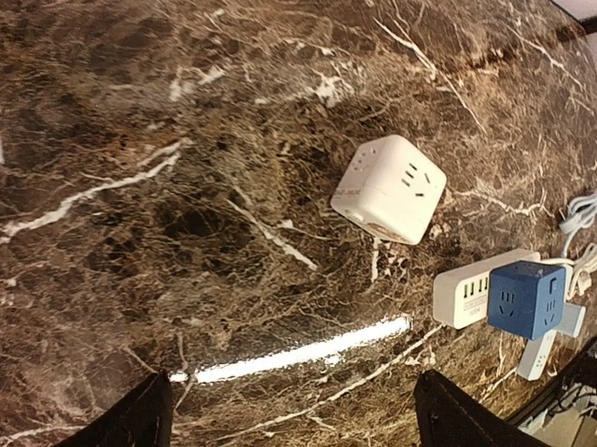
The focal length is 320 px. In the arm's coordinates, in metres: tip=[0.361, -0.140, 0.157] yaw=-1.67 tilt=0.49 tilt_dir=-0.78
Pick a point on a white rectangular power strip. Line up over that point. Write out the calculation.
White rectangular power strip: at (461, 289)
Where the gripper would land: (234, 292)
Gap right in the picture ≈ 0.193 m
Gap up in the picture ≈ -0.014 m
Picture right, in the arm's axes = (cos(yaw), sin(yaw)) = (cos(-1.67), sin(-1.67)) = (-0.099, -0.995)
Picture up, in the arm's axes = (-sin(yaw), cos(yaw)) = (0.995, -0.099)
Move = gap right × picture right + gap up × picture up = 0.193 × (-0.099, -0.995) + (-0.014) × (0.995, -0.099) = (-0.033, -0.191) m
Target = tip + move = (0.361, -0.140) + (-0.033, -0.191) = (0.328, -0.331) m
Length of the move = √((-0.033)² + (-0.191)²) = 0.194 m
Already lined up (within 0.02 m)? 0.194 ≥ 0.02, so no
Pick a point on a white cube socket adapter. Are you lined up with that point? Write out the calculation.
White cube socket adapter: at (390, 188)
Where the gripper would land: (234, 292)
Gap right in the picture ≈ 0.091 m
Gap up in the picture ≈ 0.071 m
Picture right, in the arm's axes = (cos(yaw), sin(yaw)) = (cos(-1.67), sin(-1.67)) = (-0.099, -0.995)
Picture up, in the arm's axes = (-sin(yaw), cos(yaw)) = (0.995, -0.099)
Move = gap right × picture right + gap up × picture up = 0.091 × (-0.099, -0.995) + 0.071 × (0.995, -0.099) = (0.062, -0.098) m
Target = tip + move = (0.361, -0.140) + (0.062, -0.098) = (0.423, -0.238) m
Length of the move = √(0.062² + (-0.098)²) = 0.116 m
Lined up (within 0.02 m)? 0.116 ≥ 0.02, so no
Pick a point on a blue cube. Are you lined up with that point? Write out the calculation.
Blue cube: at (527, 293)
Where the gripper would land: (234, 292)
Gap right in the picture ≈ 0.233 m
Gap up in the picture ≈ -0.016 m
Picture right, in the arm's axes = (cos(yaw), sin(yaw)) = (cos(-1.67), sin(-1.67)) = (-0.099, -0.995)
Picture up, in the arm's axes = (-sin(yaw), cos(yaw)) = (0.995, -0.099)
Move = gap right × picture right + gap up × picture up = 0.233 × (-0.099, -0.995) + (-0.016) × (0.995, -0.099) = (-0.039, -0.230) m
Target = tip + move = (0.361, -0.140) + (-0.039, -0.230) = (0.322, -0.370) m
Length of the move = √((-0.039)² + (-0.230)²) = 0.233 m
Lined up (within 0.02 m)? 0.233 ≥ 0.02, so no
